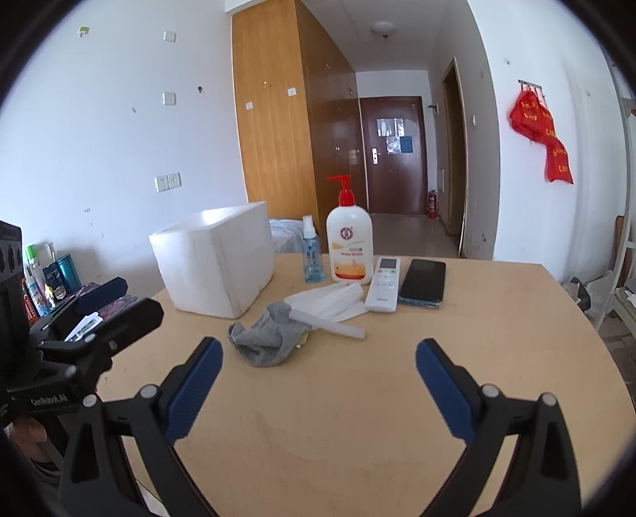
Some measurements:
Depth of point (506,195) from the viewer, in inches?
45.6 inches.

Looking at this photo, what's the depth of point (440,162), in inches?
119.9 inches.

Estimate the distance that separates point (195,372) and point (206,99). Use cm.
183.2 centimetres.

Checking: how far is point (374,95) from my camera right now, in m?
3.167 metres.

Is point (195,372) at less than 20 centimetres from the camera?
Yes.

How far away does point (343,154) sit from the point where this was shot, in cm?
242.6 centimetres.

